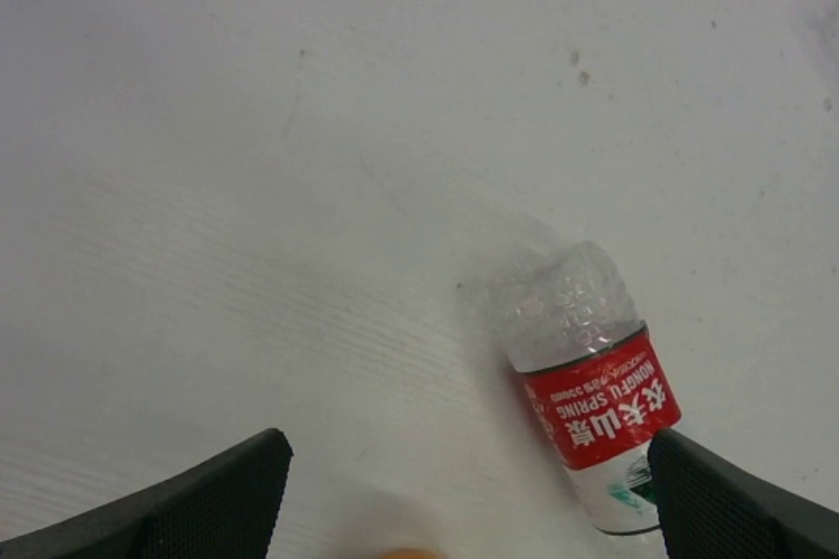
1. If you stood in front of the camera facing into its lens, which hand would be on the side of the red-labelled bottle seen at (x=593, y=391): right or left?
left
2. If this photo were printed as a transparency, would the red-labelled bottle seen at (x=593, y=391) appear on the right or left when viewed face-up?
right
